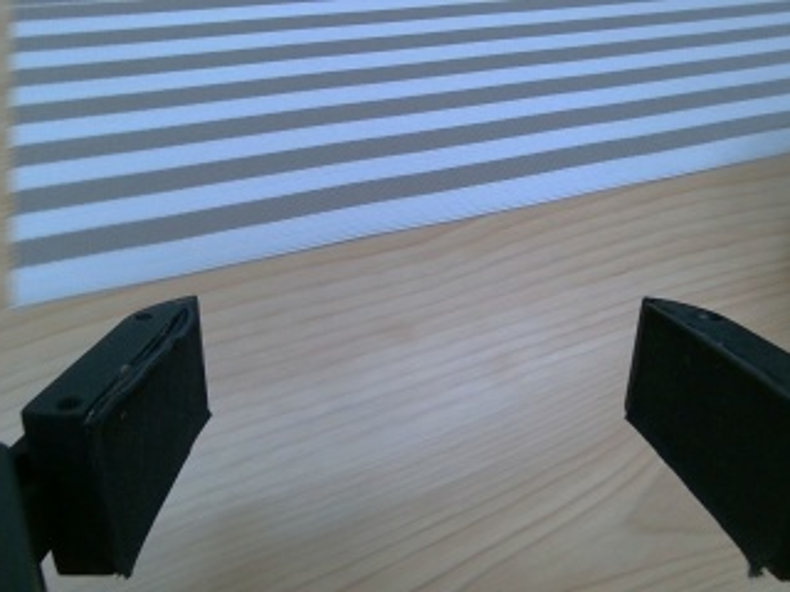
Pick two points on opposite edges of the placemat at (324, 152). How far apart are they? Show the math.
Physical span ≈ 33.1 cm
Edges: (13, 152), (778, 152)
Span in the image = 778 − 13 = 765 px
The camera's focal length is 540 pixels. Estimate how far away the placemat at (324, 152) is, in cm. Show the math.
Distance from the camera = focal length × physical span ÷ span in the image = 540 × 33.1 ÷ 765 = 23.4 cm
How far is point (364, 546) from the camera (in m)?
0.140
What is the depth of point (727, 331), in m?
0.080
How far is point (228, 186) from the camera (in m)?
0.197
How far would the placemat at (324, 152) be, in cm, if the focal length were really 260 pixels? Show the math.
Distance from the camera = focal length × physical span ÷ span in the image = 260 × 33.1 ÷ 765 = 11.2 cm
